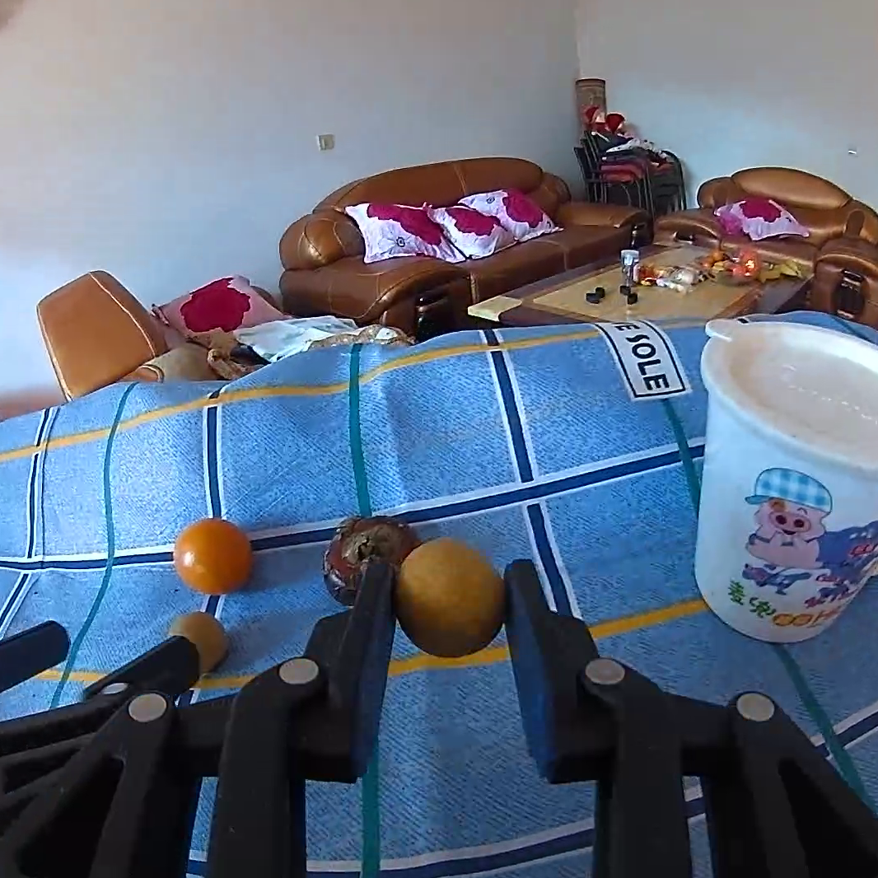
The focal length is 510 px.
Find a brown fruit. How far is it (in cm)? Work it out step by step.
Position in the image: (446, 592)
Opposite edges: (395, 597), (504, 597)
Size in pixels = 504 − 395 = 109 px
Real size ≈ 2.4 cm
Depth = focal length × real size / size in pixels = 510 × 2.4 / 109 = 11.2 cm
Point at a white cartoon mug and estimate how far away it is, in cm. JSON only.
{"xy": [826, 432], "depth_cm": 11.1}
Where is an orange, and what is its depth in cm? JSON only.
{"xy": [213, 552], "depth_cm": 20.3}
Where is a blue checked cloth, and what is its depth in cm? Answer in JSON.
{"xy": [30, 537], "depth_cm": 24.2}
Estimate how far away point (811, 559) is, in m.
0.123
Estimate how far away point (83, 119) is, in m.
1.478
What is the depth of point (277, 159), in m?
2.209
